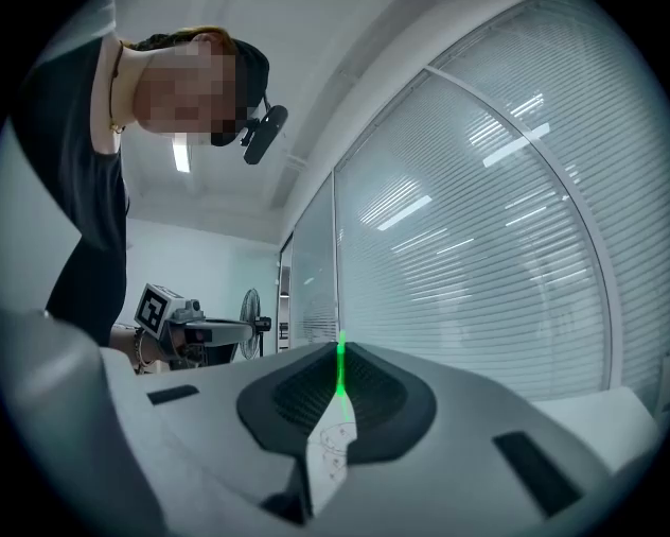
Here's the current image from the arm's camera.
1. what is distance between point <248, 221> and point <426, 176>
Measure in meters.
About 3.087 m apart.
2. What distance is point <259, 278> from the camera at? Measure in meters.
The depth is 2.577 m.
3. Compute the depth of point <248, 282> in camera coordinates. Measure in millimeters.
About 2480 mm.
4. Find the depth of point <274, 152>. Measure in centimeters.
It's about 193.3 cm away.
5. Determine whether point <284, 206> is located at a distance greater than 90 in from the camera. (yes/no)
Yes.
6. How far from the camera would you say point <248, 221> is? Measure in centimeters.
It's roughly 280.9 cm from the lens.
